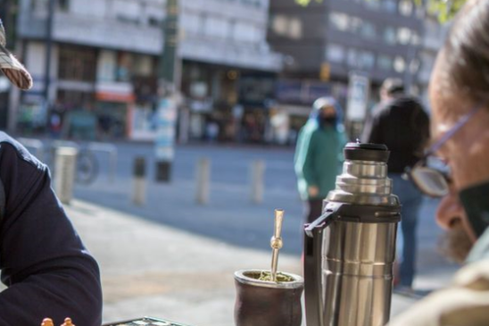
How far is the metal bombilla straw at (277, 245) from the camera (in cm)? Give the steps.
Opposite edges: (277, 209), (274, 282)
Real size ~ 18.9 cm
Size in pixels = sqrt((277 - 274)**2 + (282 - 209)**2) = 73 px
Focal length ~ 880 px
Distance from the camera = focal length * real size / size in pixels = 880 * 18.9 / 73 = 227.8 cm
